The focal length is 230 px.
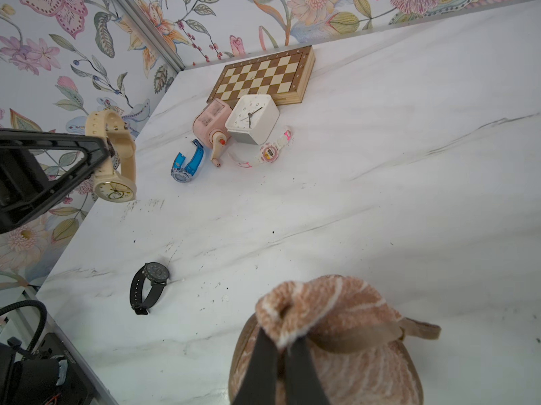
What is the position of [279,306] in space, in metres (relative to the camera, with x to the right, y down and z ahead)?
(0.003, 0.033, 0.079)

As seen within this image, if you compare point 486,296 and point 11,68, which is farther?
point 11,68

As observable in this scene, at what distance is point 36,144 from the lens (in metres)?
0.157

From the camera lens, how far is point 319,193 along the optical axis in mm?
340

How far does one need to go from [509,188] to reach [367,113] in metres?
0.203

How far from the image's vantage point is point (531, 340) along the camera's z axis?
19.1cm

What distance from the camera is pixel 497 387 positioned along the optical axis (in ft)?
0.624

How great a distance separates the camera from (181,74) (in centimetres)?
75.8

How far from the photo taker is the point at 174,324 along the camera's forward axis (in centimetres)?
36.0

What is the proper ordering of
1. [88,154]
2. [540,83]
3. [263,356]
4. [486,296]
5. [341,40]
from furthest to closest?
[341,40] > [540,83] > [486,296] > [88,154] > [263,356]

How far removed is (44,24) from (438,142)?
877mm

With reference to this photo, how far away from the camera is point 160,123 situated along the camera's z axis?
0.667 m

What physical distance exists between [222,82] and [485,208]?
1.795ft

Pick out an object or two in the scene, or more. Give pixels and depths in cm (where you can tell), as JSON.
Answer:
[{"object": "cream rubber-strapped wristwatch", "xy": [129, 154], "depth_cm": 21.9}, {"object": "black wristwatch", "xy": [151, 284]}]

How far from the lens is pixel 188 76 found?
2.375 ft

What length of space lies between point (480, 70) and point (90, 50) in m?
0.888

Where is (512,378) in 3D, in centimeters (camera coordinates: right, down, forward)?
(20.4, 13.8, 18.8)

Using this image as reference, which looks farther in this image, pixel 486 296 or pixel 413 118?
pixel 413 118
